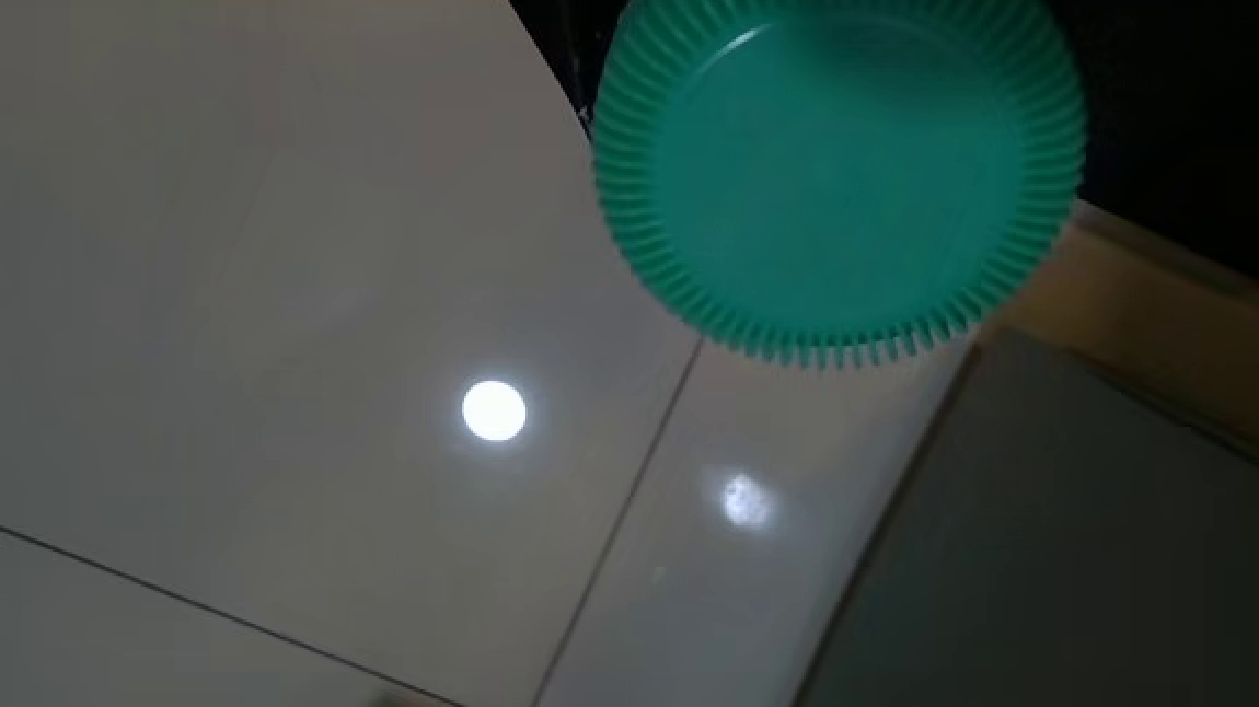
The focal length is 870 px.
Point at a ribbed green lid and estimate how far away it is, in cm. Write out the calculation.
Pixel: (839, 121)
Endpoints: (596, 123), (1082, 123)
Span in the image = 1082 - 596 = 486 px
Actual span ≈ 3.7 cm
Distance from the camera = focal length · actual span / span in the image = 870 · 3.7 / 486 = 6.6 cm
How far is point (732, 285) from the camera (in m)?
0.070
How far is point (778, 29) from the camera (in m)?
0.060
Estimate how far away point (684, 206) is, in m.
0.067
